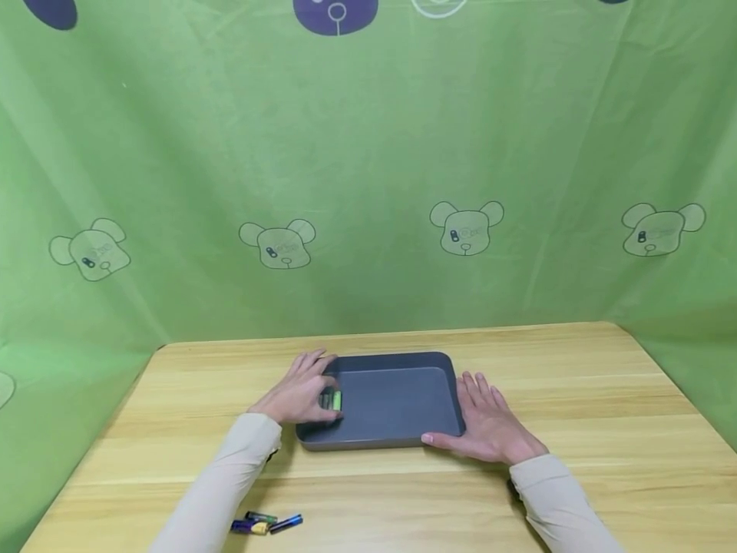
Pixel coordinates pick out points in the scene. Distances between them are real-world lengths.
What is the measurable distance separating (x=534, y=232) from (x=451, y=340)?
0.295 metres

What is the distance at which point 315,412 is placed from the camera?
0.577m

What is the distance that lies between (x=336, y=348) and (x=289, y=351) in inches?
3.99

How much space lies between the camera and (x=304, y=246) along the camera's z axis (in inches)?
25.09

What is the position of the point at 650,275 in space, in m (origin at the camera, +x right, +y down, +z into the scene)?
(0.516, -0.001, 0.673)

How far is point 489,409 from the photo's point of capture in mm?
561

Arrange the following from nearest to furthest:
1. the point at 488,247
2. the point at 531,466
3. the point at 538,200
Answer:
the point at 531,466 < the point at 538,200 < the point at 488,247

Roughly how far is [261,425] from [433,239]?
41.5cm

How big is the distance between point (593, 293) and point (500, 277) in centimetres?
19.5

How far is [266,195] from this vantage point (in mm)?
570

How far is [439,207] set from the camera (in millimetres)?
603

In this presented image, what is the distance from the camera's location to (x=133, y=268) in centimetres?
66.9

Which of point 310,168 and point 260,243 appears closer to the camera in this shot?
point 310,168

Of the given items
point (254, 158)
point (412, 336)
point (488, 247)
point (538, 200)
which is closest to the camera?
point (254, 158)

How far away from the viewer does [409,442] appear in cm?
58.8

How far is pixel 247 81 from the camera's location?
463mm

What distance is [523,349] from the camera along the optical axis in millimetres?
731

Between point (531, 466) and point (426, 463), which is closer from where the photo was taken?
point (531, 466)

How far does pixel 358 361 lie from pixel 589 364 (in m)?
0.437

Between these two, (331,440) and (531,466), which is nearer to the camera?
(531,466)

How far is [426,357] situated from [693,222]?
513mm

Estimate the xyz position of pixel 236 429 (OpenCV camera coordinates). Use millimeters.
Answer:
(-175, 226, 498)

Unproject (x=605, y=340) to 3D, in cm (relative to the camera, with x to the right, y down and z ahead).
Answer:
(47.8, 14.4, 74.3)
